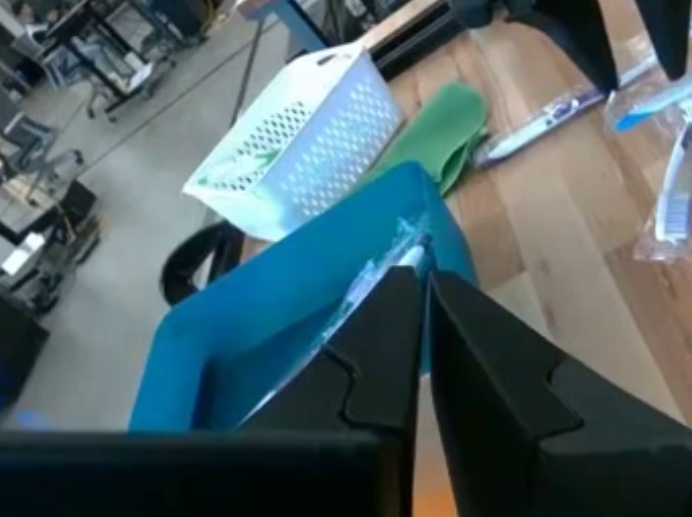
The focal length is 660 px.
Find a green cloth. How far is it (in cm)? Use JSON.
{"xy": [437, 140], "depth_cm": 56.6}
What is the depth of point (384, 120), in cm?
63.4
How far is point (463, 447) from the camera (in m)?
0.081
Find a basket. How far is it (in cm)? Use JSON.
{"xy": [289, 161], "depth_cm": 56.2}
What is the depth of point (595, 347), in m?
0.341
